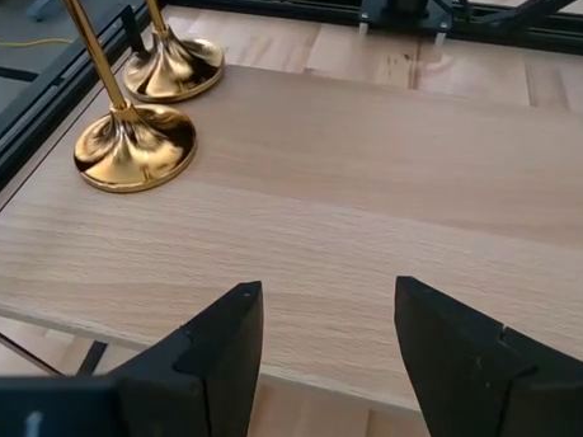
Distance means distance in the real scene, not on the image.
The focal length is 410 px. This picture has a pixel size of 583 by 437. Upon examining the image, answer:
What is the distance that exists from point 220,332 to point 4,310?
152mm

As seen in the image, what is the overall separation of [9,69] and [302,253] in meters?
2.450

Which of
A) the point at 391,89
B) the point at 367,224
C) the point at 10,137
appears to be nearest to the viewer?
the point at 367,224

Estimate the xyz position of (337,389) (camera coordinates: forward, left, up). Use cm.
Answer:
(15.4, -1.7, -6.5)

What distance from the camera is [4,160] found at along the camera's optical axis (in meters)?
0.214

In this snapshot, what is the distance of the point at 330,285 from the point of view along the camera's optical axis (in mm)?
180

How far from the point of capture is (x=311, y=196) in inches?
8.23

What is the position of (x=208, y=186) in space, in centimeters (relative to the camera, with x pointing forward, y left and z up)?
(21.3, 4.3, 1.7)

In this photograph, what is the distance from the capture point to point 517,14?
531mm

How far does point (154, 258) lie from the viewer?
187 mm

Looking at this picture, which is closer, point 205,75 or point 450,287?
point 450,287

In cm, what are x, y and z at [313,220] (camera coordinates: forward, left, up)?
(20.0, -1.0, -0.1)

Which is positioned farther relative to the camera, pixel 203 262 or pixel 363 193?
pixel 363 193

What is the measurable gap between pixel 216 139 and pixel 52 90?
107 mm

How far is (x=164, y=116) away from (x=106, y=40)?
87 millimetres

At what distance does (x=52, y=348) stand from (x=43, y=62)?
225.3 cm

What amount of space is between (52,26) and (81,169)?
2623mm

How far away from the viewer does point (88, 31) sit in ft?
0.574

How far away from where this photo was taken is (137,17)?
29.4 centimetres

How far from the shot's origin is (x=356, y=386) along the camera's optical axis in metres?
0.154

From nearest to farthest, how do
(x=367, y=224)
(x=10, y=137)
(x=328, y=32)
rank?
(x=367, y=224) < (x=10, y=137) < (x=328, y=32)

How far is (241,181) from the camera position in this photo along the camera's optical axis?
216mm

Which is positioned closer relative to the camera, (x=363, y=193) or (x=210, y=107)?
(x=363, y=193)
